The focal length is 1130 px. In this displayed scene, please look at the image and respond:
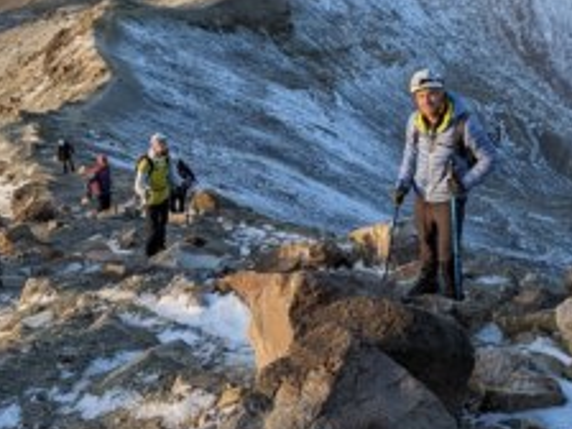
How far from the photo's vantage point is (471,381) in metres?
9.63

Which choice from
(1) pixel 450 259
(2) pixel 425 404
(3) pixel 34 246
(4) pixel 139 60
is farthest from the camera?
(4) pixel 139 60

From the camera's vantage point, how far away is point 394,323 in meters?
9.11

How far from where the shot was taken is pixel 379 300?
30.6 feet

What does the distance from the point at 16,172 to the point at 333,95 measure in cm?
2022

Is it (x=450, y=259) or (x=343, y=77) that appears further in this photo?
(x=343, y=77)

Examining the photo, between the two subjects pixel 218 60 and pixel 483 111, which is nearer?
pixel 218 60

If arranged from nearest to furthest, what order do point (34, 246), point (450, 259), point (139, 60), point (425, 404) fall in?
1. point (425, 404)
2. point (450, 259)
3. point (34, 246)
4. point (139, 60)

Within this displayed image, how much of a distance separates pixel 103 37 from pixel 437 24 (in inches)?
895

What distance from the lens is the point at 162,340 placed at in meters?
11.8

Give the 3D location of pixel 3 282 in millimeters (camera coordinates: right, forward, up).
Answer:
(-3711, 14967, -882)

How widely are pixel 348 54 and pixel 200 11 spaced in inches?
274

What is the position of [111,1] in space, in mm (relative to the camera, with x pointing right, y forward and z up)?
(-6073, 38873, 7412)

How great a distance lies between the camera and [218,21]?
41.6 meters

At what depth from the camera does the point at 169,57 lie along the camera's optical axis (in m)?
35.9

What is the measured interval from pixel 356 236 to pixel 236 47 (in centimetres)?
2519

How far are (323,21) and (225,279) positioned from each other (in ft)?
116

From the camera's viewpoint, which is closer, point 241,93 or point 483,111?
point 241,93

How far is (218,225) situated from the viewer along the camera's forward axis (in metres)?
19.1

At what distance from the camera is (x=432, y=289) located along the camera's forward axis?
13272 millimetres

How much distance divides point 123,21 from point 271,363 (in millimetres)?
29759

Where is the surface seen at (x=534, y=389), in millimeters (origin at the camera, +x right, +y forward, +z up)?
(2068, 9426, -1446)

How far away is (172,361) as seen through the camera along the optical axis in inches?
424
